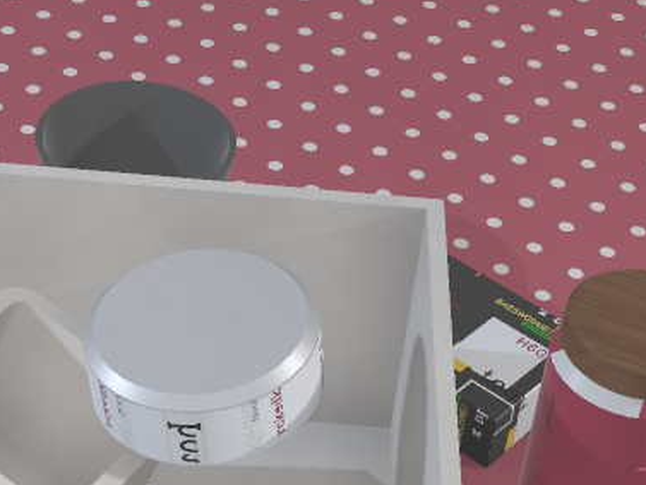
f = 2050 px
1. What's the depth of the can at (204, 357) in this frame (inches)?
roughly 28.0 inches
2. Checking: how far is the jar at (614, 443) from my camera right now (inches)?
roughly 28.6 inches
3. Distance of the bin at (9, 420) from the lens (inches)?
roughly 31.3 inches
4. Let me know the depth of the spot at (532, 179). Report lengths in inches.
roughly 40.1 inches
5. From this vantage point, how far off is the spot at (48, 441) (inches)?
roughly 31.2 inches
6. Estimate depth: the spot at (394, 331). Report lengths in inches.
roughly 32.7 inches
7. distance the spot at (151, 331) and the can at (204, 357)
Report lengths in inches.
roughly 1.0 inches
